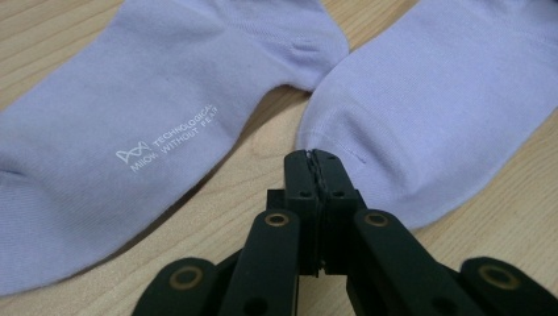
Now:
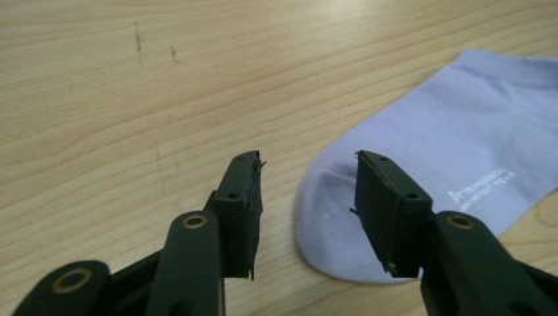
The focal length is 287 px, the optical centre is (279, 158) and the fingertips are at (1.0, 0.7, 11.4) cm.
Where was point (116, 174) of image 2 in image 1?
out of view
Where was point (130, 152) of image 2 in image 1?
out of view
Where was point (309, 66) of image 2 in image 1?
out of view
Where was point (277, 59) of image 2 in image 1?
out of view
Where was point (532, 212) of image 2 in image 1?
[245, 147]
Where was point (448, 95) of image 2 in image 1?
[144, 26]
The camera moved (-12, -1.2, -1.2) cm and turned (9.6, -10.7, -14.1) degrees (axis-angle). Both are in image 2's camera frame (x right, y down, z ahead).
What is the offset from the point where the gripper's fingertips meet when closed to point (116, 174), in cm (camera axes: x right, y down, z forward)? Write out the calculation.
Match in image 1: out of view, so can't triangulate
Depth by eye ≈ 14.7 cm
Right of the camera = (x - centre x) * depth / focal length = (116 - 279) * 14.7 / 287 = -8.3 cm
Down from the camera = (y - centre y) * depth / focal length = (174 - 158) * 14.7 / 287 = 0.8 cm
Offset = (right, down, depth) - fingertips = (-8.3, 0.8, 14.7) - (1.0, 0.7, 11.4) = (-9.3, 0.1, 3.3) cm
Is that point where the fingertips would close? no
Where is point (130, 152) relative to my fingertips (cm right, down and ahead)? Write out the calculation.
Match in image 1: out of view, so can't triangulate
Depth by eye ≈ 15.3 cm
Right of the camera = (x - centre x) * depth / focal length = (130 - 279) * 15.3 / 287 = -7.9 cm
Down from the camera = (y - centre y) * depth / focal length = (152 - 158) * 15.3 / 287 = -0.3 cm
Offset = (right, down, depth) - fingertips = (-7.9, -0.3, 15.3) - (1.0, 0.7, 11.4) = (-8.9, -1.0, 3.9) cm
Is that point where the fingertips would close? no
